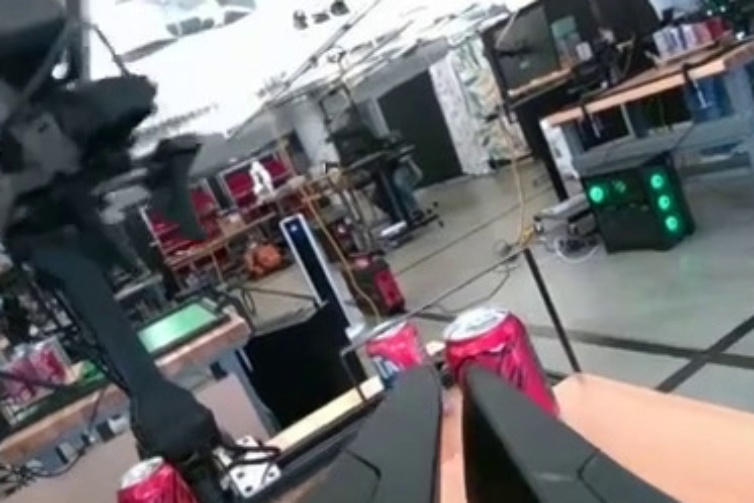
The arm's lateral step to align the jaws with the silver lid at pixel x=478, y=320 is 5.9 cm to the right.
The along-axis distance from the fingertips to the silver lid at pixel x=478, y=320 works out to 37.6 cm.
